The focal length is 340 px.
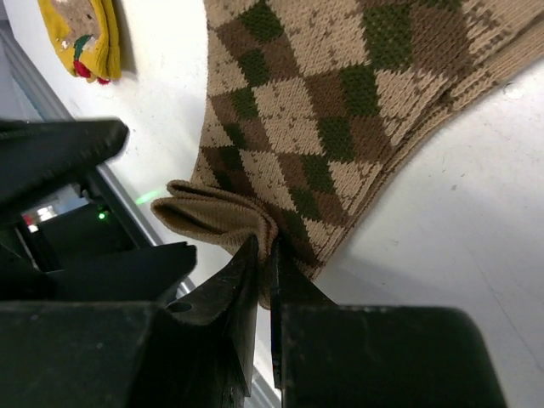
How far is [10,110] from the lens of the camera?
1.584ft

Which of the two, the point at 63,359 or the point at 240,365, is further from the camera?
the point at 240,365

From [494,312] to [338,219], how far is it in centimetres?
5.2

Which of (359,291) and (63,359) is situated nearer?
(63,359)

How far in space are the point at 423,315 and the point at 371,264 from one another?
9.1 centimetres

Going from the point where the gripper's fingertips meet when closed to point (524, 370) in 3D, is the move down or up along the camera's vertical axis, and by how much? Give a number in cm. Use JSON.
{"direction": "down", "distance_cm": 3.0}

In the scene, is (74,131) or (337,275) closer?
(74,131)

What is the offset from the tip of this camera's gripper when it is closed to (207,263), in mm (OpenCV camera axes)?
(-44, 24, 83)

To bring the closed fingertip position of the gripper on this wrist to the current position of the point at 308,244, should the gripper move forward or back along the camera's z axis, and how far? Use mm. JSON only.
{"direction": "back", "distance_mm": 23}

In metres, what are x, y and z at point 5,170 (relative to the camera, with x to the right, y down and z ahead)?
(-0.075, -0.009, 0.091)

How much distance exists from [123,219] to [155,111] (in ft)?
0.512

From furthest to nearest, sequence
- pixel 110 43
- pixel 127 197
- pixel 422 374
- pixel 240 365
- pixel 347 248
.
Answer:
pixel 127 197, pixel 110 43, pixel 347 248, pixel 240 365, pixel 422 374

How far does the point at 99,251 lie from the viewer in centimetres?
31.1

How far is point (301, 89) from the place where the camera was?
0.102 metres

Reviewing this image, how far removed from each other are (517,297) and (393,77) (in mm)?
67

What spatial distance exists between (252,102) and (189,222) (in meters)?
0.066

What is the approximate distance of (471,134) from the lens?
0.262ft

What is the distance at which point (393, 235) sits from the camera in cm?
10.9

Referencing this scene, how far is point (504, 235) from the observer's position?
0.084m

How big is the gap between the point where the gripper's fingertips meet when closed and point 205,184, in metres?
0.041

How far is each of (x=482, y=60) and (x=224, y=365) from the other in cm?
8.1

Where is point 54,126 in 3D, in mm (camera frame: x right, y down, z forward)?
(-68, -23, 100)

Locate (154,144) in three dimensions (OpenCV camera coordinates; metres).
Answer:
(-0.081, -0.037, 0.216)

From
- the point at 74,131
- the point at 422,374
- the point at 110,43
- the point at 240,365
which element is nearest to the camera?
the point at 422,374

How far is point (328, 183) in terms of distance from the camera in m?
0.108

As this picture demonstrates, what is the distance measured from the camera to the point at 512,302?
8.9 cm

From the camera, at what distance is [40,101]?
398mm
